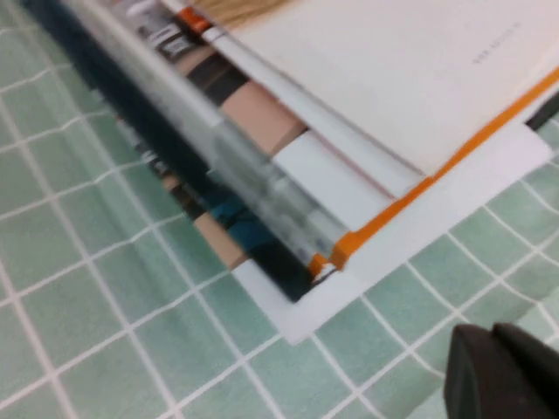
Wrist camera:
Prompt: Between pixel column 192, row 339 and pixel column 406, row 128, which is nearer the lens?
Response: pixel column 406, row 128

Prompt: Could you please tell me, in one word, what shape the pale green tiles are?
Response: Square

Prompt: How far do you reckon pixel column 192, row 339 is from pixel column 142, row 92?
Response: approx. 0.132 m

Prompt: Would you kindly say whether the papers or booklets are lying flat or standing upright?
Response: They are lying flat in a stack.

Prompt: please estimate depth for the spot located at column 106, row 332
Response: approx. 0.272 m

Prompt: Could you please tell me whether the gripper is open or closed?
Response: I'm afraid that can't be told for certain, as only a dark part that may belong to the gripper is visible at the lower right edge.

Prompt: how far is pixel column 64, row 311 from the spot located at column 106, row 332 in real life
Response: approx. 0.025 m

